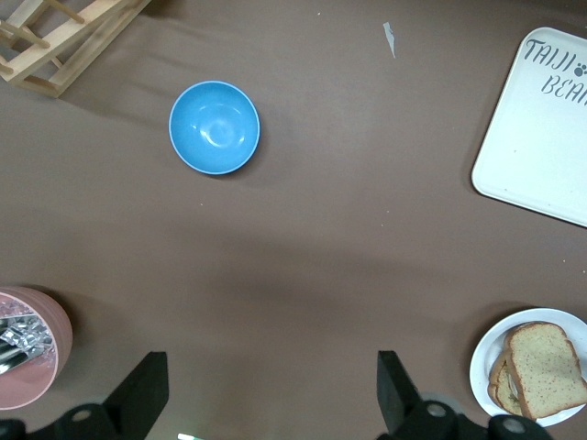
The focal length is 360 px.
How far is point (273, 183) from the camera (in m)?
0.579
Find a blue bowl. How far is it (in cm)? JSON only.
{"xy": [215, 127], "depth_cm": 55.4}
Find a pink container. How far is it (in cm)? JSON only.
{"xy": [25, 382], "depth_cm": 58.9}
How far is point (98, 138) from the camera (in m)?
0.571
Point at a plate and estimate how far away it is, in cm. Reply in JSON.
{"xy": [490, 346], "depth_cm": 60.8}
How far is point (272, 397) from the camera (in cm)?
64.3
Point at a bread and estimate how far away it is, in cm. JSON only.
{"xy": [543, 366], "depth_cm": 57.4}
